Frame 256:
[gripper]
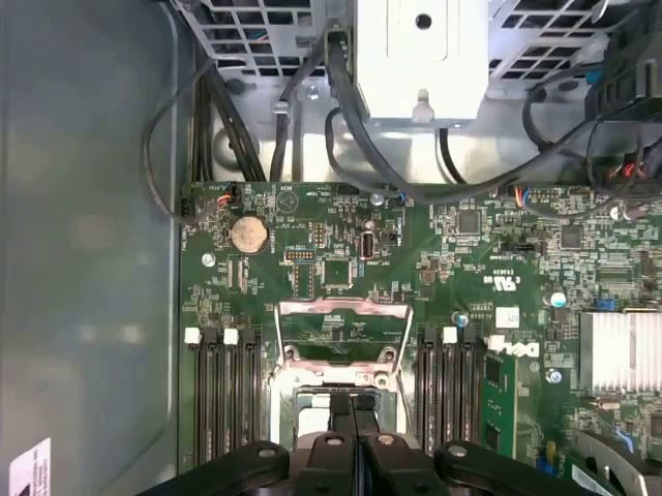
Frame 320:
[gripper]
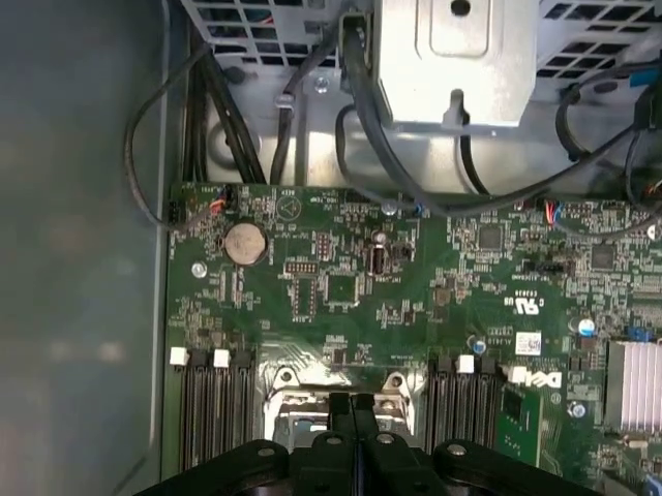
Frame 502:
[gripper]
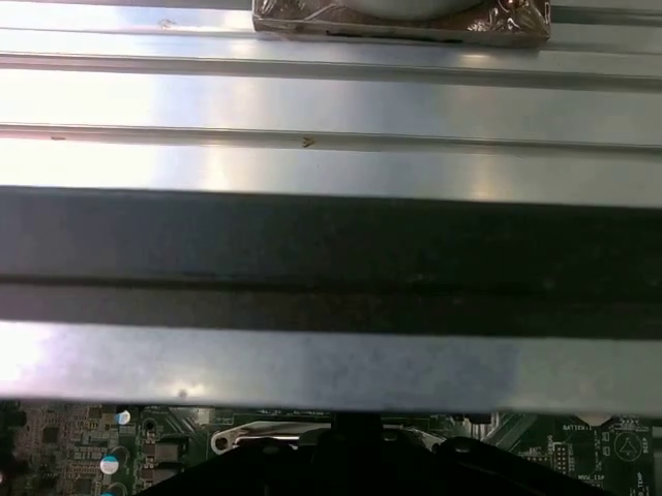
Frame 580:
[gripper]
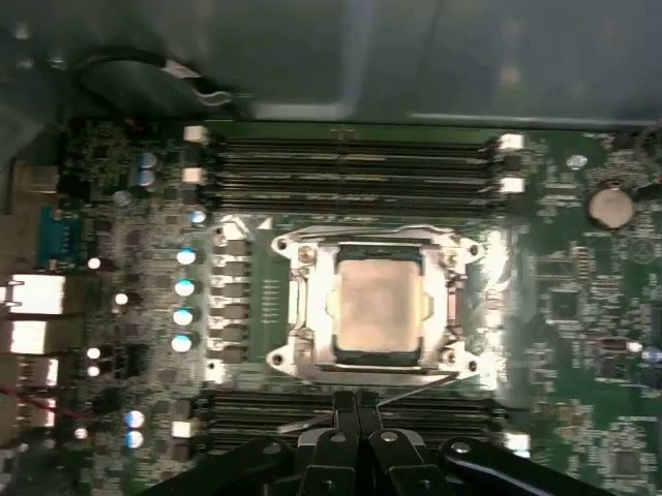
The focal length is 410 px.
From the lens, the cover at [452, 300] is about 194 mm away.
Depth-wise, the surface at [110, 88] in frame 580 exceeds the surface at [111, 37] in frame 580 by 30 mm.
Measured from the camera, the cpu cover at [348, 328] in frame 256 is 230 mm away.
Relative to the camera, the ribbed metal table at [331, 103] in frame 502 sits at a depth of 220 mm.
